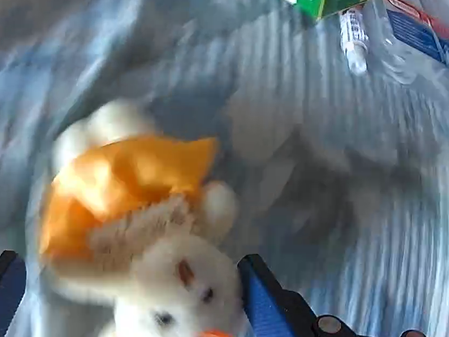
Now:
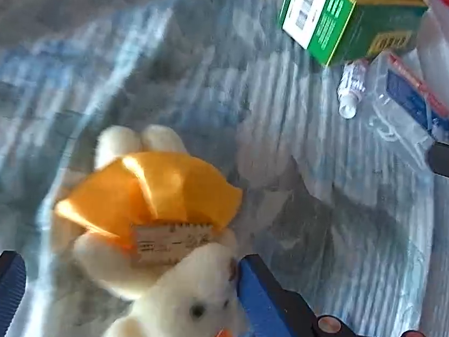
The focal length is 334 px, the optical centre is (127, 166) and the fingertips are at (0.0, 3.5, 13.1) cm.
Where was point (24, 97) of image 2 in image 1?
[3, 111]
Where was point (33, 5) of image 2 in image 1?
[0, 16]
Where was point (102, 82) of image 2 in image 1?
[77, 80]
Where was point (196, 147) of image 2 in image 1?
[180, 129]
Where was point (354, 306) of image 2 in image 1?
[387, 276]
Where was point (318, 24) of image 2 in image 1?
out of view
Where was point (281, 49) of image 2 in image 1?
[268, 10]
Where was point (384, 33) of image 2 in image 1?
out of view
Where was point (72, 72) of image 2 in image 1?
[47, 76]
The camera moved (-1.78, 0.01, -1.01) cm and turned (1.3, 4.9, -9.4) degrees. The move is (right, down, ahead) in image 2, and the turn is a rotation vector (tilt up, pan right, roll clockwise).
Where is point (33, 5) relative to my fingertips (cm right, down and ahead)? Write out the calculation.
In image 1: (0, 16)
Lens distortion: noticeable, but triangulation still works here
Without the rotation = (0, 16) rotated by (-1.3, -4.9, 9.4) degrees = (-5, -1)
Disparity in x = -5 - 33 = -38 px
Pixels from centre = -5 - 127 = -132 px
Depth = (focal length * move right - pixels from centre * move ahead) / disparity = (334 * (-1.78) - (-132) * (-1.01)) / (-38) = (-594.52 - 133.32) / (-38) = -727.84 / (-38) = 19.2 cm
Right of the camera ~ -6.1 cm
Down from the camera ~ -10.4 cm
Offset = (right, down, depth) - fingertips = (-6.1, -10.4, 19.2) - (0.0, 3.5, 13.1) = (-6.1, -13.9, 6.1) cm
Would the fingertips close on that exact spot? no
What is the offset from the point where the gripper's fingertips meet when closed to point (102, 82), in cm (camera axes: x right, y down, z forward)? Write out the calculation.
In image 1: (77, 80)
Lens distortion: small
Without the rotation = (77, 80) rotated by (-1.3, -4.9, 9.4) degrees = (62, 77)
Disparity in x = 62 - 102 = -40 px
Pixels from centre = 62 - 127 = -65 px
Depth = (focal length * move right - pixels from centre * move ahead) / disparity = (334 * (-1.78) - (-65) * (-1.01)) / (-40) = (-594.52 - 65.65) / (-40) = -660.17 / (-40) = 16.5 cm
Right of the camera = (x - centre x) * depth / focal length = (102 - 127) * 16.5 / 334 = -1.2 cm
Down from the camera = (y - centre y) * depth / focal length = (82 - 166) * 16.5 / 334 = -4.1 cm
Offset = (right, down, depth) - fingertips = (-1.2, -4.1, 16.5) - (0.0, 3.5, 13.1) = (-1.2, -7.6, 3.4) cm
Would the fingertips close on that exact spot? no
